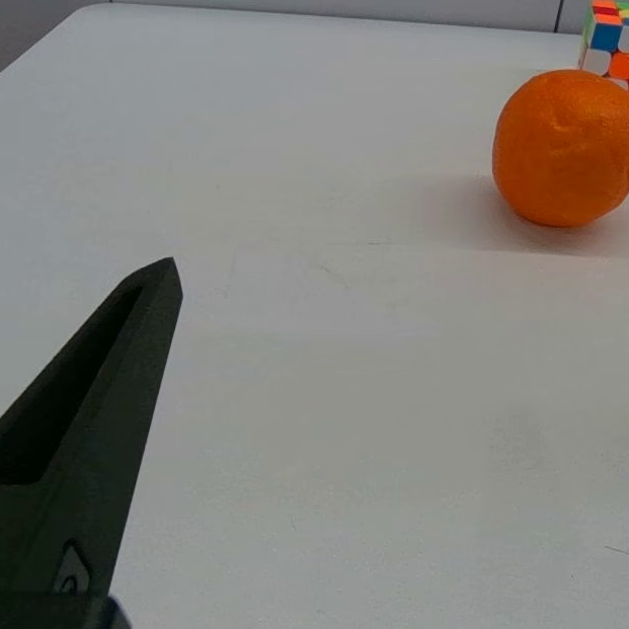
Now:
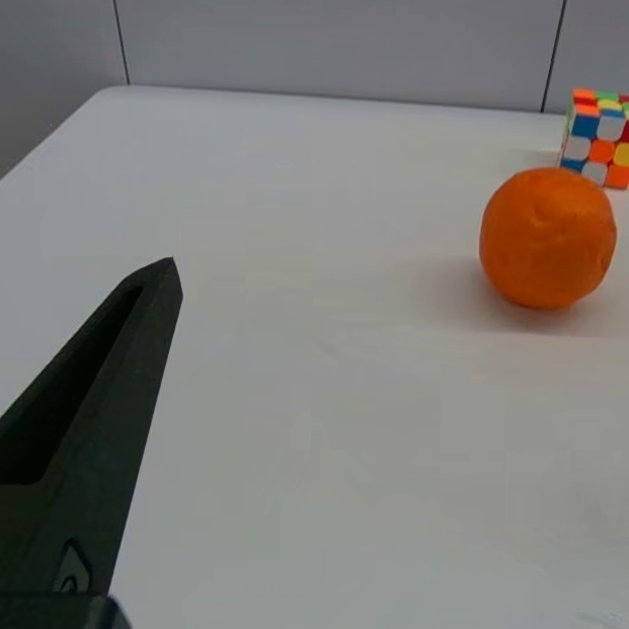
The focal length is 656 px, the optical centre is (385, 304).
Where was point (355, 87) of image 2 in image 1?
[354, 4]
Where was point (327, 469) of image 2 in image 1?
[326, 394]
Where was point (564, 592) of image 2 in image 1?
[591, 524]
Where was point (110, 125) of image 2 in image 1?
[91, 43]
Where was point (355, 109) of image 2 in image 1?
[354, 28]
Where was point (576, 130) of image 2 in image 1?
[596, 42]
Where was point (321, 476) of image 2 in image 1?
[319, 402]
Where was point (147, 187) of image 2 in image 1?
[130, 105]
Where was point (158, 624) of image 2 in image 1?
[137, 559]
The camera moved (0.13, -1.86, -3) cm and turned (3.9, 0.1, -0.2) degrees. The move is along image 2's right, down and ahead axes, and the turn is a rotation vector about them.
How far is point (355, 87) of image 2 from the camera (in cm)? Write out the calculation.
Same point in image 1: (354, 4)
Lens distortion: small
Without the rotation = (354, 4) rotated by (-3.9, -0.1, 0.2) degrees = (355, 56)
Parallax in y = 56 - 87 = -31 px
Pixels from centre = 56 - 304 = -248 px
Depth = (focal length * move down - pixels from centre * move ahead) / parallax = (656 * (-1.86) - (-248) * (-3)) / (-31) = (-1220.16 - 744) / (-31) = -1964.16 / (-31) = 63.4 cm
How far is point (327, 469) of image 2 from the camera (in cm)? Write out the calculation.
Same point in image 1: (326, 394)
Lens distortion: small
Without the rotation = (326, 394) rotated by (-3.9, -0.1, 0.2) degrees = (324, 440)
Parallax in y = 440 - 469 = -29 px
Pixels from centre = 440 - 304 = 136 px
Depth = (focal length * move down - pixels from centre * move ahead) / parallax = (656 * (-1.86) - 136 * (-3)) / (-29) = (-1220.16 - (-408)) / (-29) = -812.16 / (-29) = 28.0 cm
